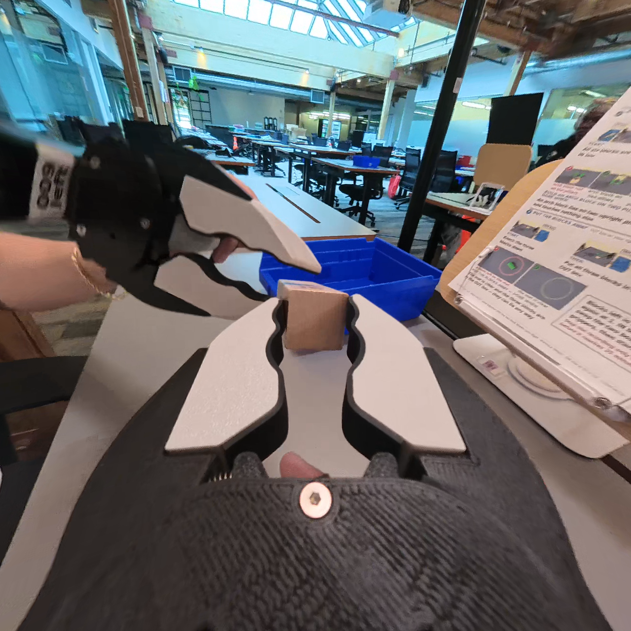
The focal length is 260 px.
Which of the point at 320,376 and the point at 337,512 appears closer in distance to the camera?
the point at 337,512

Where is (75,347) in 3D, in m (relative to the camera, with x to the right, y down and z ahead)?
(-1.263, 0.169, 1.393)

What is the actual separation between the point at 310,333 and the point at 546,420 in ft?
1.325

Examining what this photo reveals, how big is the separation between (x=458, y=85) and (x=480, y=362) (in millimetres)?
753

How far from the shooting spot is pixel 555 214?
0.345m

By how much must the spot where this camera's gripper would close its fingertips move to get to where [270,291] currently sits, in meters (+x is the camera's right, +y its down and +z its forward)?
(-0.083, -0.038, 0.349)

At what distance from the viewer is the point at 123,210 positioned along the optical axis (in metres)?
0.154

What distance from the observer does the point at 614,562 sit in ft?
0.775

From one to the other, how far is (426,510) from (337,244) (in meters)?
0.579

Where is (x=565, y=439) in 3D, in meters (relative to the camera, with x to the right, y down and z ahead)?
(0.314, 0.156, 0.333)

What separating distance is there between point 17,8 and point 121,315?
6.271 m

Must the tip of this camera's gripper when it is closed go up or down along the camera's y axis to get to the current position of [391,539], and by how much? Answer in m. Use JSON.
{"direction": "down", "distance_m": 0.045}

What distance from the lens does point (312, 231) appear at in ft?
2.956

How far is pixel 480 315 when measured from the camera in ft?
1.189

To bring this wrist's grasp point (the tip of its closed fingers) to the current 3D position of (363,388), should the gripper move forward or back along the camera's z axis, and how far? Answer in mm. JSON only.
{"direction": "back", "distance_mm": 67}

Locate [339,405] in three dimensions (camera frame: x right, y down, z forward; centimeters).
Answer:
(3.2, 11.8, 34.7)

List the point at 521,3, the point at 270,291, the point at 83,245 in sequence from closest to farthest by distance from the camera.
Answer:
the point at 83,245, the point at 270,291, the point at 521,3

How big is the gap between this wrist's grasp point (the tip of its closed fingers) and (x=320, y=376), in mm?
260

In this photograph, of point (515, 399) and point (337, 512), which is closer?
point (337, 512)

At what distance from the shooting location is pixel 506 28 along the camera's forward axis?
4.774 meters

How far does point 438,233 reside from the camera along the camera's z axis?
8.047ft

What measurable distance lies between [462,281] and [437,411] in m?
0.403

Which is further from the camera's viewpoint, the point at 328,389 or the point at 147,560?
the point at 328,389

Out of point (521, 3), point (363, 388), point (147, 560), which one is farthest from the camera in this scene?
point (521, 3)

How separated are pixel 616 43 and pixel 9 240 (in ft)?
27.129

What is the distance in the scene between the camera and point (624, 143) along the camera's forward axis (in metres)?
0.310

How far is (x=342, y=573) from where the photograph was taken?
0.041 meters
